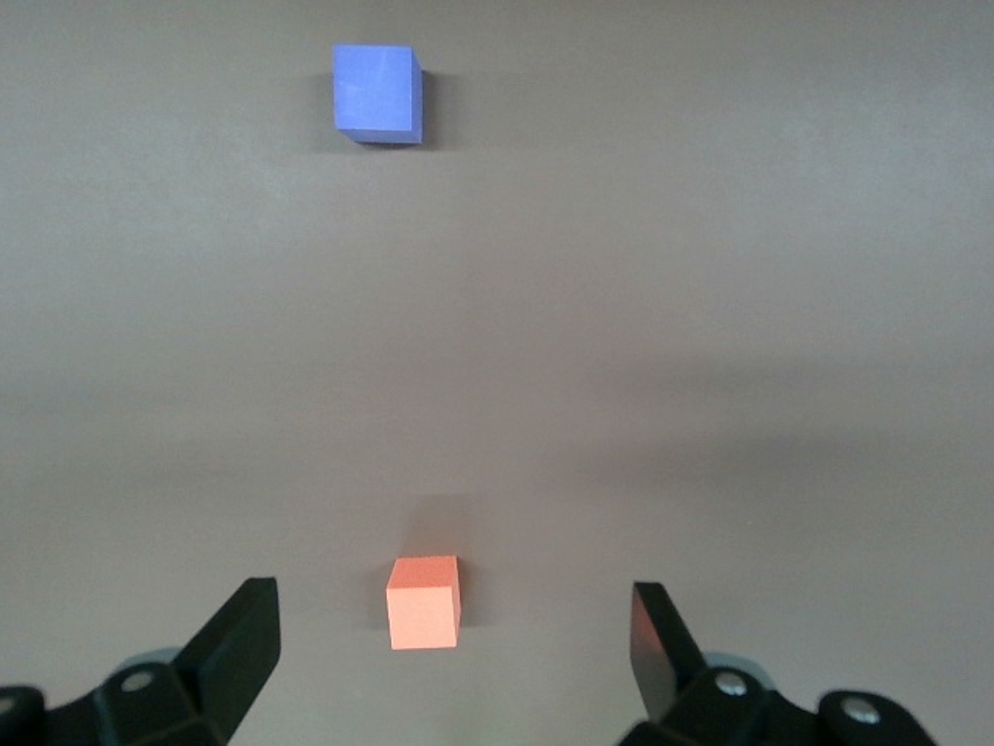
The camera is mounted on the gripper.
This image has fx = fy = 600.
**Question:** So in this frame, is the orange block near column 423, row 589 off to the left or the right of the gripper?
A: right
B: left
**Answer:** B

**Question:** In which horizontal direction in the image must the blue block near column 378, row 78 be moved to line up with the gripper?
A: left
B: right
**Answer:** B

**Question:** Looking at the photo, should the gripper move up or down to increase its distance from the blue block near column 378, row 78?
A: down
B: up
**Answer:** A

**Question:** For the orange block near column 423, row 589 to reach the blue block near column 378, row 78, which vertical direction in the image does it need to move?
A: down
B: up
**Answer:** B

